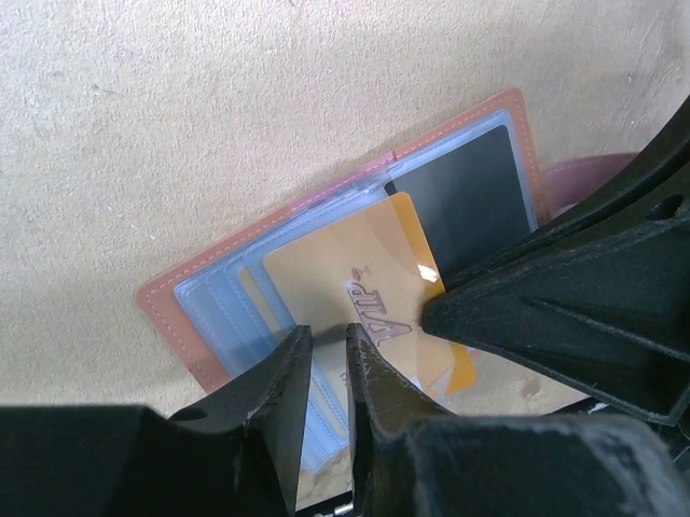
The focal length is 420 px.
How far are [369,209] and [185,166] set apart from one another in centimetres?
6.1

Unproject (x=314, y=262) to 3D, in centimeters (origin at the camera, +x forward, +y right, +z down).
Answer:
(14.5, -1.2, 0.0)

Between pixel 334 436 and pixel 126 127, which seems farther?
pixel 334 436

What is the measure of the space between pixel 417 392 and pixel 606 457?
5.5 centimetres

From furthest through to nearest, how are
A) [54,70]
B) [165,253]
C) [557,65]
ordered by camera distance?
[557,65]
[165,253]
[54,70]

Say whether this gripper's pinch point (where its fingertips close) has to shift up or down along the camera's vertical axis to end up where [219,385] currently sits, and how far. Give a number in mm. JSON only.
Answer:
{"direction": "down", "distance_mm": 20}

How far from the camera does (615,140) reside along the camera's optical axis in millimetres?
193

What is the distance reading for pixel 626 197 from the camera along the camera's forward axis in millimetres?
126

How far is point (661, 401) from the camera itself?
0.12 meters

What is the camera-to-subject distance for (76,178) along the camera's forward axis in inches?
4.79

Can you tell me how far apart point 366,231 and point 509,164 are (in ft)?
0.23

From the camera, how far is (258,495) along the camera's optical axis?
0.06 m

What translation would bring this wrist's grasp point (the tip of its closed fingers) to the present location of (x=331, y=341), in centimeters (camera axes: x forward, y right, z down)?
(0.7, 0.1, 0.5)

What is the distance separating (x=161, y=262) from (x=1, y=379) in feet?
0.20

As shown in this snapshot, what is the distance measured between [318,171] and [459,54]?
6.8cm

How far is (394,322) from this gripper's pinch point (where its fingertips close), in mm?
26

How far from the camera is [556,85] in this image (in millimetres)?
172

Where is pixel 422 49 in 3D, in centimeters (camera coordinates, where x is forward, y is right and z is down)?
(14.7, 2.5, -7.6)

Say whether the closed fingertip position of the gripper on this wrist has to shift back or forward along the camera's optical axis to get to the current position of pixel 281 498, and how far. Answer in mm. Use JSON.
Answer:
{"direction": "back", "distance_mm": 71}

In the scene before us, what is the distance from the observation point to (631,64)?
18.3 cm

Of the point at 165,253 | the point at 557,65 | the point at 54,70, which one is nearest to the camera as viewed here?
the point at 54,70

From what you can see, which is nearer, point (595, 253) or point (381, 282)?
point (595, 253)

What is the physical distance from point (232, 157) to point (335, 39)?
0.169ft

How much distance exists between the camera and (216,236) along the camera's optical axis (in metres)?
0.14

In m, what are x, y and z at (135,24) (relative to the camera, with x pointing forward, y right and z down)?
(0.116, -0.060, -0.066)

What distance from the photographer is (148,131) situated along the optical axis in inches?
4.92

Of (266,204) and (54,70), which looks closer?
(54,70)
